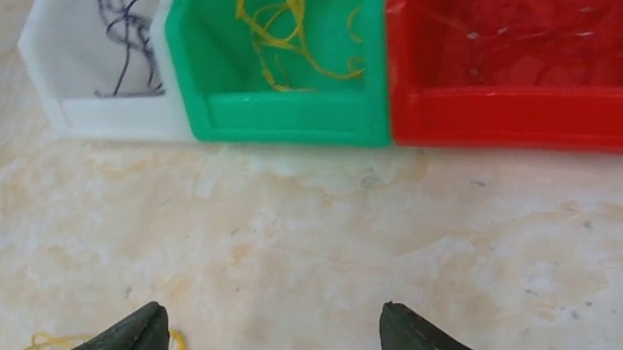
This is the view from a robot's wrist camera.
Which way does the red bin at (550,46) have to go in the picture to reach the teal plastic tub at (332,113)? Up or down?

Down.

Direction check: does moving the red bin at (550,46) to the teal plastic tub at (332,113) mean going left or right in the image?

Left.

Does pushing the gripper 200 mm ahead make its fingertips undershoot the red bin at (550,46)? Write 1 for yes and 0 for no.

0

